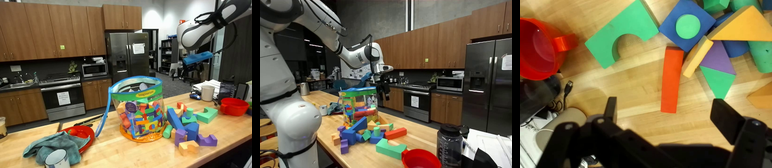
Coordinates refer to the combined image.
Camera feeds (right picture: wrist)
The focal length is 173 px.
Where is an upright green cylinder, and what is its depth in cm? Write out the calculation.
Location: (687, 26)
Edges: (675, 26), (700, 26)
Size in the image = 700 − 675 = 25 px
Actual size ≈ 3.9 cm
Distance = focal length × actual size / size in the image = 173 × 3.9 / 25 = 27.0 cm
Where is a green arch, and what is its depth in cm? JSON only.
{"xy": [618, 27], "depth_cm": 35.5}
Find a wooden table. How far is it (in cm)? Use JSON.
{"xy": [633, 82], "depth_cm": 44.0}
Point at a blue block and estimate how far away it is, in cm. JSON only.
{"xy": [668, 27], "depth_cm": 33.3}
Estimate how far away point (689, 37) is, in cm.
28.7
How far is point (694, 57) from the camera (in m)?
0.310
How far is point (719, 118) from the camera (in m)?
0.147
